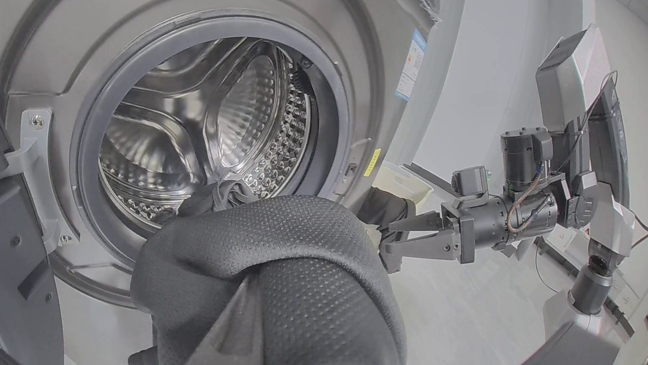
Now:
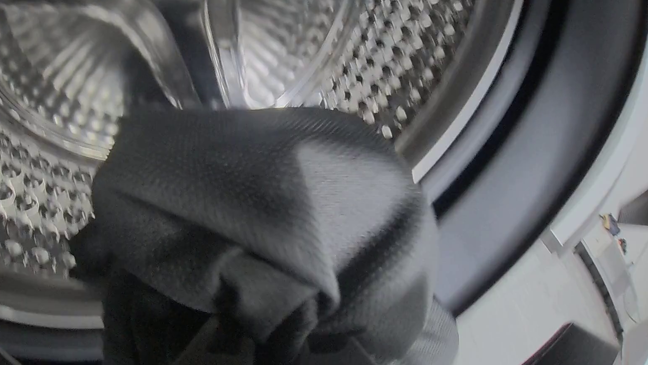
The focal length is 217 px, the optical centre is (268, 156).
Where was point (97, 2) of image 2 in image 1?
[152, 118]
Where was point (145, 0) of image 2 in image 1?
[173, 119]
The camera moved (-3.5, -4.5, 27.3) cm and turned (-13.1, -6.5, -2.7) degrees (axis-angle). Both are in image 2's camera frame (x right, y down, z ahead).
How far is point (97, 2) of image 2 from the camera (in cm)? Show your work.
Same point in image 1: (152, 118)
Lens distortion: too large to triangulate
Depth by eye ≈ 13.7 cm
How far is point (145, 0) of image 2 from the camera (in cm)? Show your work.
Same point in image 1: (173, 119)
Lens distortion: too large to triangulate
Depth by eye ≈ 15.5 cm
